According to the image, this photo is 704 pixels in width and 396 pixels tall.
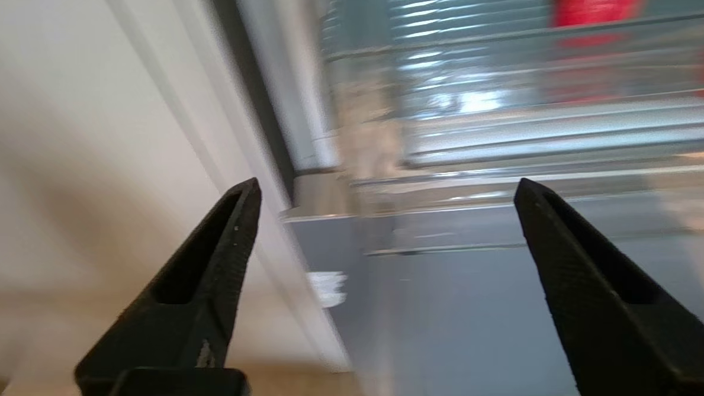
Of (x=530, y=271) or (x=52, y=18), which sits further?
(x=530, y=271)

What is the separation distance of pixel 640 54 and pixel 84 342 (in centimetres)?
102.7

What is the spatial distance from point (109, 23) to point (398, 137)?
0.854 feet

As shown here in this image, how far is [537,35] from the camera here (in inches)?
12.60

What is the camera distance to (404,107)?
360 millimetres

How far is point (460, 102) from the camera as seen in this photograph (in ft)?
1.166

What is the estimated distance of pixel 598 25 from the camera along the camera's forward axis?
0.311m

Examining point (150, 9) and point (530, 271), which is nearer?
point (150, 9)

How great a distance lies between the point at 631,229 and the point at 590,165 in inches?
2.98

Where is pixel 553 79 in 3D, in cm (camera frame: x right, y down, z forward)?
(18.2, -10.7, 33.9)

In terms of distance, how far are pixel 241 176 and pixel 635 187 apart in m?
0.395

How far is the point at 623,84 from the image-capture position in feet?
1.105

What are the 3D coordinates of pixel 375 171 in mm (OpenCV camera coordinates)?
(24, -27, 394)

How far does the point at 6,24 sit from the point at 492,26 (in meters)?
0.390

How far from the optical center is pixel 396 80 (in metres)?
0.346

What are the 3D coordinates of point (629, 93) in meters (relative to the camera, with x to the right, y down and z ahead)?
(0.253, -0.096, 0.340)

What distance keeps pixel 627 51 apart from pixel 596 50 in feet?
0.086

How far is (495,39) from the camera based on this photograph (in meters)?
0.323

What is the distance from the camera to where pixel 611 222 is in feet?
1.187

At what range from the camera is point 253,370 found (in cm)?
90.8
